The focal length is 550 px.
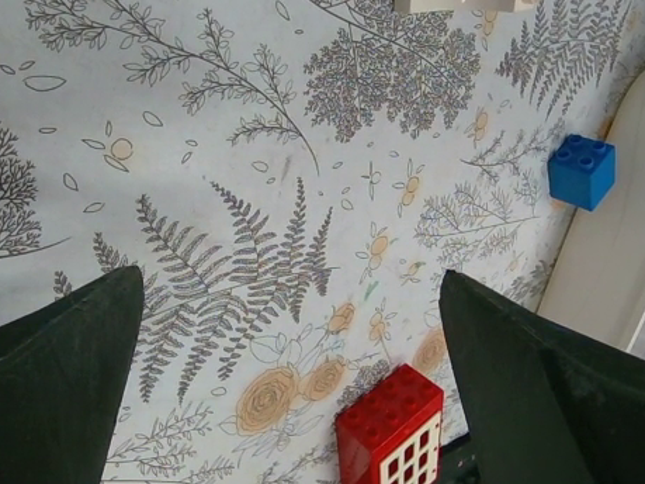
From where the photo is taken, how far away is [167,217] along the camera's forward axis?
199 millimetres

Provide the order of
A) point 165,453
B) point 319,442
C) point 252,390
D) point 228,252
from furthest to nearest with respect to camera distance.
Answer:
point 319,442 > point 252,390 > point 165,453 > point 228,252

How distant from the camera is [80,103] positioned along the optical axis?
161mm

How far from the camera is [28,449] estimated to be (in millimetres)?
87

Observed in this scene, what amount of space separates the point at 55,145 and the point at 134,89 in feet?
0.098

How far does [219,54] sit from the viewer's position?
18.6cm

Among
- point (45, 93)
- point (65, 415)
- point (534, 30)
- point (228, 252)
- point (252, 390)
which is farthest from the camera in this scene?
point (534, 30)

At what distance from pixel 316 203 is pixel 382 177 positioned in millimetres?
43

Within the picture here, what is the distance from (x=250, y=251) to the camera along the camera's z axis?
0.234 meters

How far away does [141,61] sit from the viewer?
16.8 centimetres

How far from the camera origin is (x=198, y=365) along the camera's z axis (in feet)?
0.791

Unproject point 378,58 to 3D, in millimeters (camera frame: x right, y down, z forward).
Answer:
(24, -80, 239)

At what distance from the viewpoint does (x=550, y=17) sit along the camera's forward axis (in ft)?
1.045

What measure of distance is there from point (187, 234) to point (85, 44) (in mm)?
78

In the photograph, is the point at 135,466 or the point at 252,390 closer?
the point at 135,466

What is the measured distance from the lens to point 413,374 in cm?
35.9

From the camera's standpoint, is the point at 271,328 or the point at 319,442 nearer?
the point at 271,328

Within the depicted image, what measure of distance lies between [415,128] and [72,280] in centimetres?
17.5

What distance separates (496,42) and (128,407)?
9.99 inches

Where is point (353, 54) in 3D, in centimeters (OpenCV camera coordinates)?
(1.3, -7.8, 22.7)

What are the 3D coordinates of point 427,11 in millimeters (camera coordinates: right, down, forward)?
(48, -105, 248)

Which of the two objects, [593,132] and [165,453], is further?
[593,132]

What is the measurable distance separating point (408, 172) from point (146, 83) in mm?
152
